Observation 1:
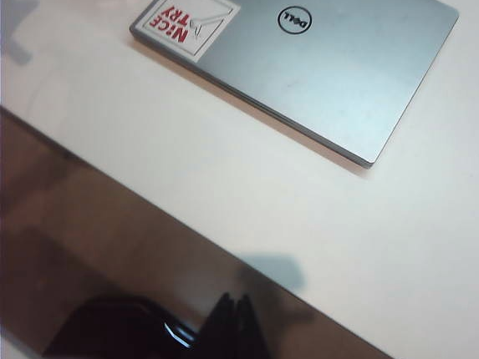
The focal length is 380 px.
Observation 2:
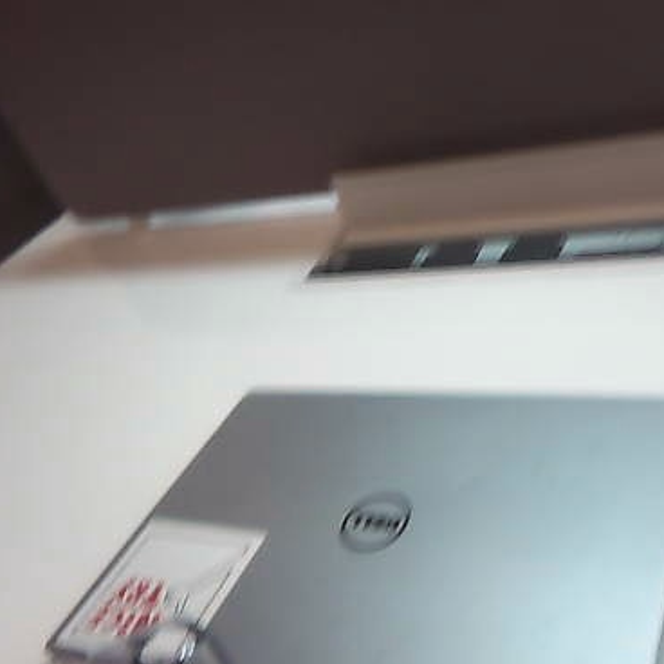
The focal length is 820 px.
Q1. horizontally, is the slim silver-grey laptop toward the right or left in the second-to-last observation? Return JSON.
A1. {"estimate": "right"}

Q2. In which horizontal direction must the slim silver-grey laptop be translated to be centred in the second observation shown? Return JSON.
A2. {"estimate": "left"}

